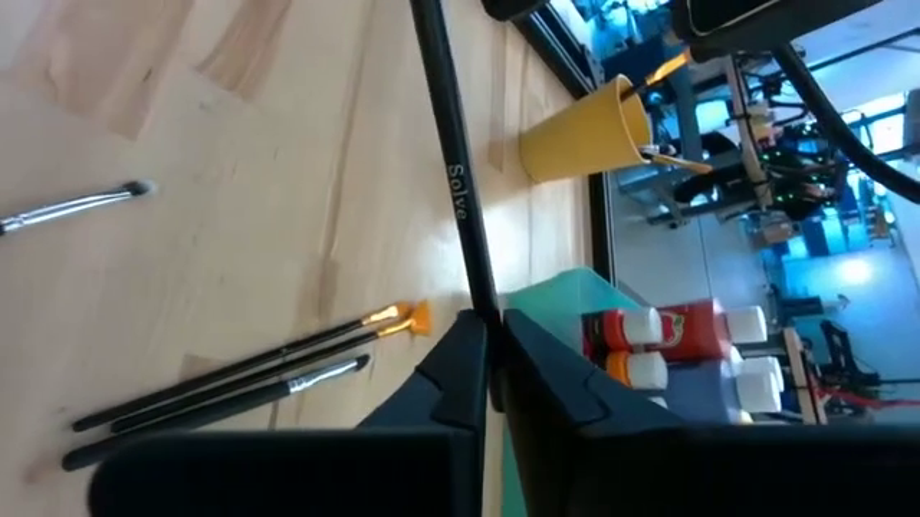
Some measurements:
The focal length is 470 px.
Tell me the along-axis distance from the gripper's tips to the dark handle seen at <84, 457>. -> About 28 mm.
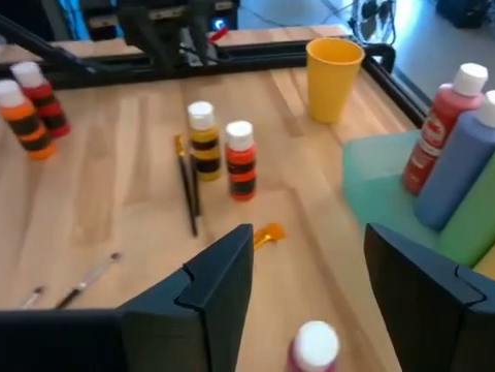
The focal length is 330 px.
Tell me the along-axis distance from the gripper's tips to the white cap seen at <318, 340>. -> About 60 mm.
